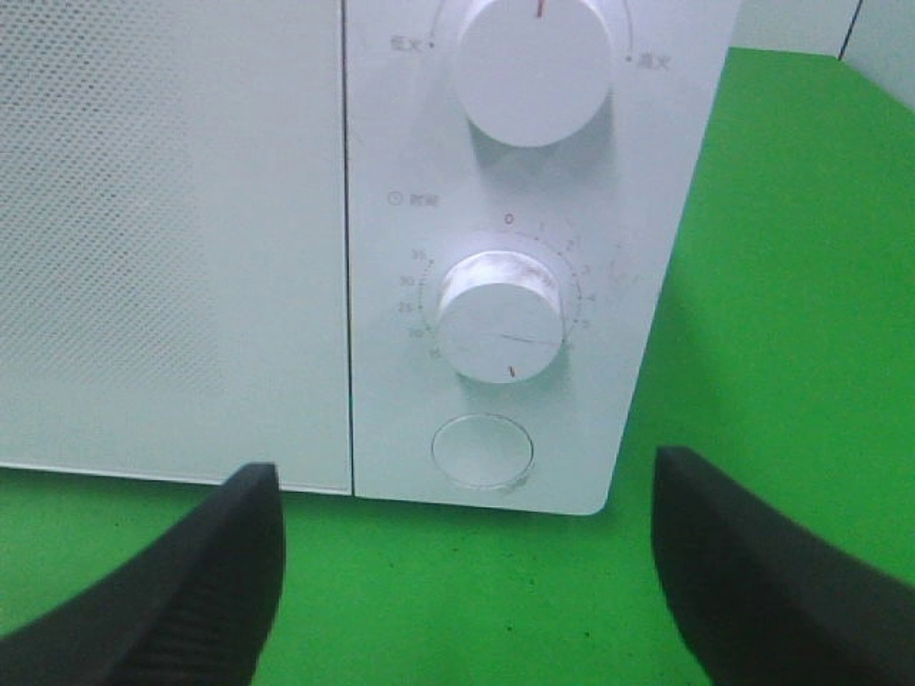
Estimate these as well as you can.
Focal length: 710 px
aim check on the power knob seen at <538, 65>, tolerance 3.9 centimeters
No
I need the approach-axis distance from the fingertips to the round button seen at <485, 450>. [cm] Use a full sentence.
The gripper's remaining advance to be level with the round button seen at <485, 450> is 11.4 centimeters.
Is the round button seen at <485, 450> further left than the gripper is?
No
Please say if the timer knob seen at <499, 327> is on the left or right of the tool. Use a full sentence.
Horizontally, the timer knob seen at <499, 327> is offset from the gripper to the right.
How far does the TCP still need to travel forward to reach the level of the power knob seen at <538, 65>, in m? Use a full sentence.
Only counting the approach direction, the power knob seen at <538, 65> is forward of the fingertip plane by 0.068 meters.
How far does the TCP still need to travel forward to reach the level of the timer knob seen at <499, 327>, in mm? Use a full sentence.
Depth-wise, along the approach, the timer knob seen at <499, 327> lies in front of the fingers by 85 millimeters.
